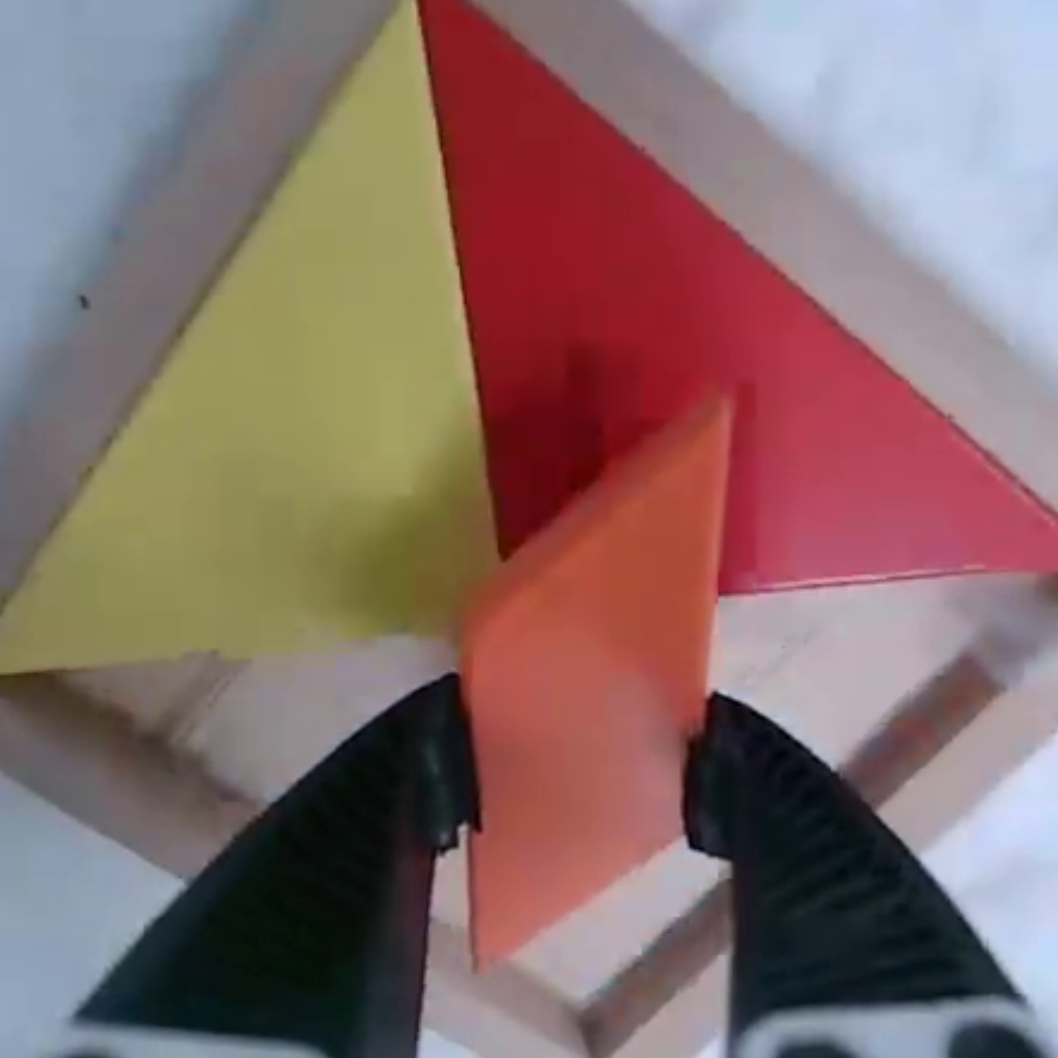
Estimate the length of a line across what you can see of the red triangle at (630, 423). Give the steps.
True size ≈ 3.9 cm
Opposite edges: (540, 528), (770, 264)
Apparent size = sqrt((770 - 540)^2 + (528 - 264)^2) = 350 px
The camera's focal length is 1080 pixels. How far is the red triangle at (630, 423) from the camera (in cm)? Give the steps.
Depth = focal length * true size / apparent size = 1080 * 3.9 / 350 = 12.0 cm
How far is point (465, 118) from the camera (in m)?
0.107
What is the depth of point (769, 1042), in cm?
7.7
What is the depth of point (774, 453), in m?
0.121
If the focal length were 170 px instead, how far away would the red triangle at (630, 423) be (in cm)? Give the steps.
Depth = focal length * true size / apparent size = 170 * 3.9 / 350 = 1.9 cm
